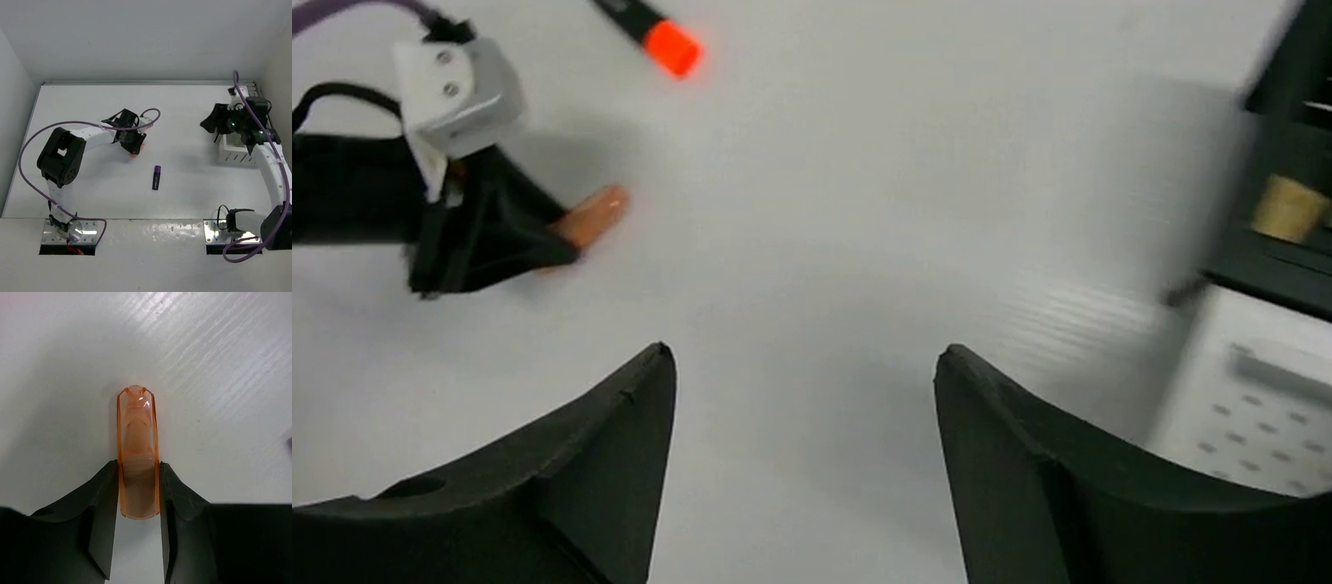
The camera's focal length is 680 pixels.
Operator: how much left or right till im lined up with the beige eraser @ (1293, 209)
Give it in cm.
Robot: right 19.8
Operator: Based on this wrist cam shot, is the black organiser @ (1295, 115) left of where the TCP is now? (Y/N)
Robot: N
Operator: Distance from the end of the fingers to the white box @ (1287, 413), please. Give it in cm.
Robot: 23.7
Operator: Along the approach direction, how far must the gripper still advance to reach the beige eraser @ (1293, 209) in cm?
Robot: 11.1
